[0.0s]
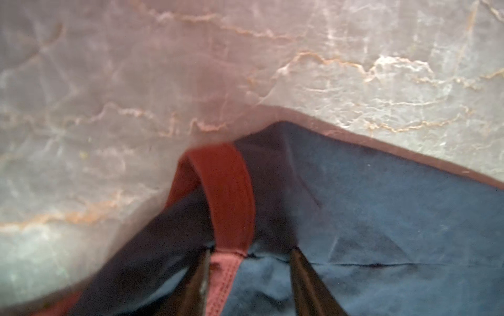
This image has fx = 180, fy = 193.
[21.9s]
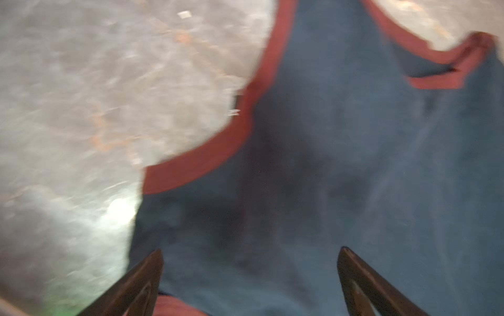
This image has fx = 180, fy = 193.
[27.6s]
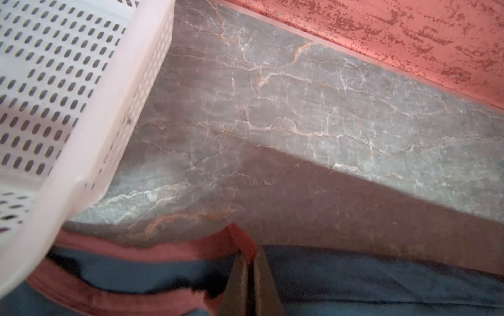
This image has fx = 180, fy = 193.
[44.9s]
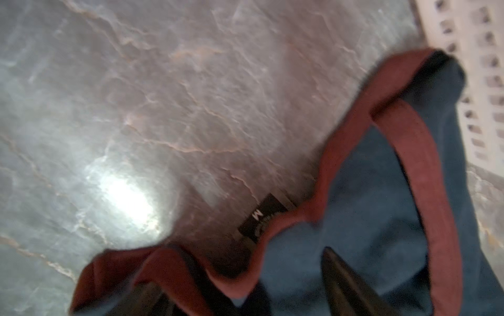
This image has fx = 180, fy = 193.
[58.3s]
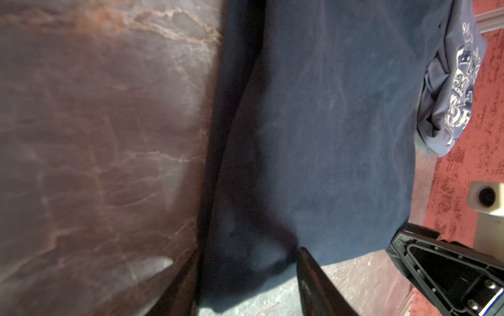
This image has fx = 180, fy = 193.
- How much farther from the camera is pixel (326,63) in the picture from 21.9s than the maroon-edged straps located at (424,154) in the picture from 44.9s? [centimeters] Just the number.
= 7.4
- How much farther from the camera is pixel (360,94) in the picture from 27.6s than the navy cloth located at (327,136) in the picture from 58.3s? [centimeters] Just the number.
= 15.3
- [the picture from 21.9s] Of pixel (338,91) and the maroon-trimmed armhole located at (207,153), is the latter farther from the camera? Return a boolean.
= false
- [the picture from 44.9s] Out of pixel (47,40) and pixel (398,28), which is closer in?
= pixel (47,40)
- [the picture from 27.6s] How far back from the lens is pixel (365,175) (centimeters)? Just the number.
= 23.1
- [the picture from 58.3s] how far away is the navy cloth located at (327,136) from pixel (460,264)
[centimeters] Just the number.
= 18.3
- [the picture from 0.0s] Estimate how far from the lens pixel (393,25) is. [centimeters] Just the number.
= 8.9
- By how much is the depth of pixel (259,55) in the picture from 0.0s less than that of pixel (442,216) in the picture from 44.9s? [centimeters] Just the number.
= 4.1
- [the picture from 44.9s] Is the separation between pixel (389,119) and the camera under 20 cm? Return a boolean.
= true
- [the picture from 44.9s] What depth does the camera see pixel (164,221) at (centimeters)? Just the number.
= 10.4
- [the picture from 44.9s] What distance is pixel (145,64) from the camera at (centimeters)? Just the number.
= 8.8
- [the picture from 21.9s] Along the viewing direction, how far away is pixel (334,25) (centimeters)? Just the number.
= 18.3
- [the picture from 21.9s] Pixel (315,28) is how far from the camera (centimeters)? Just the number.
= 17.8
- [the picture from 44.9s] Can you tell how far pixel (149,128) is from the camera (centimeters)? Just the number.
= 9.4
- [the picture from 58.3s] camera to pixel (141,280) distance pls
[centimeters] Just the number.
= 8.1
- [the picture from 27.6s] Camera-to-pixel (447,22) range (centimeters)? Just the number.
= 22.7
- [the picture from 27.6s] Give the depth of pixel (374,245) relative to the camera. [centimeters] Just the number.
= 21.4
